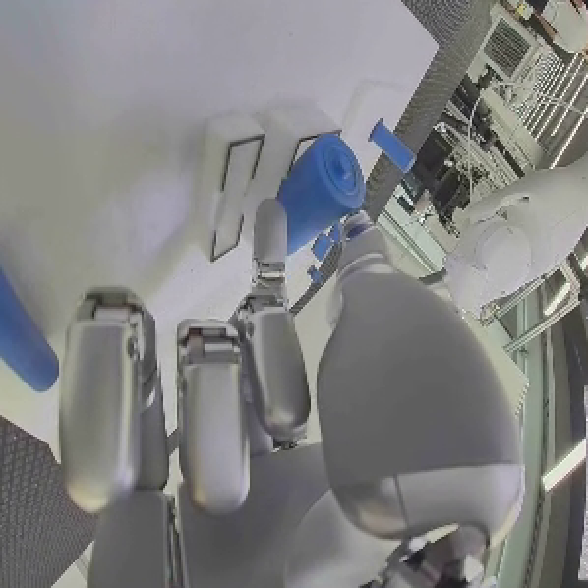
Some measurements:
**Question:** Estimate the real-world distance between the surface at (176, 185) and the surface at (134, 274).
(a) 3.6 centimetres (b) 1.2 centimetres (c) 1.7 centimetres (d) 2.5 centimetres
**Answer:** a

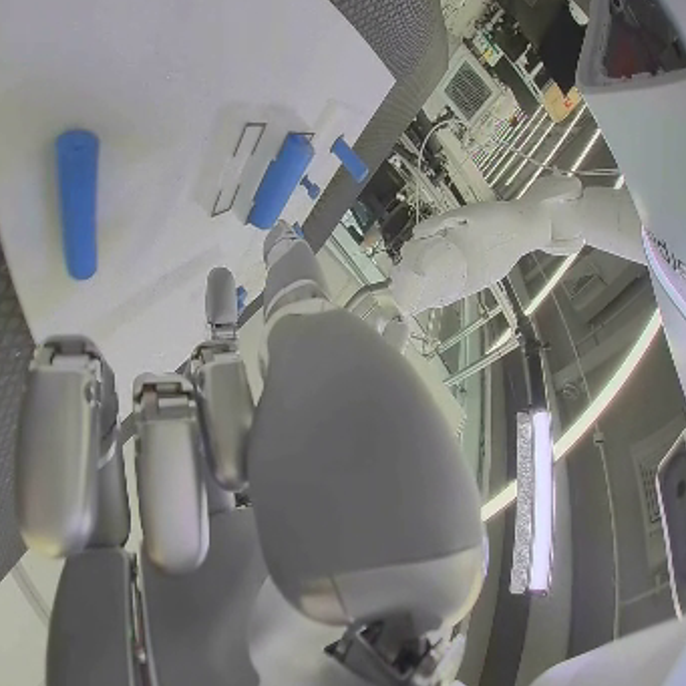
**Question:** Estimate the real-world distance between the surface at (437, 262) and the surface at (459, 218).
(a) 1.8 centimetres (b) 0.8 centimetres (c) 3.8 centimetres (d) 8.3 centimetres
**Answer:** d

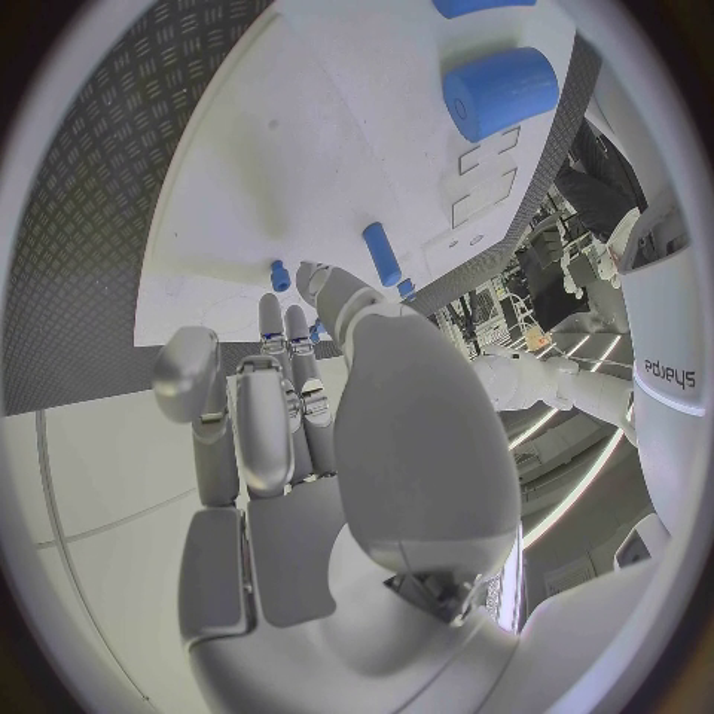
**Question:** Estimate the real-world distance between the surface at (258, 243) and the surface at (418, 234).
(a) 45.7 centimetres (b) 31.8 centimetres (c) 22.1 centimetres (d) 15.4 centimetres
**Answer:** d

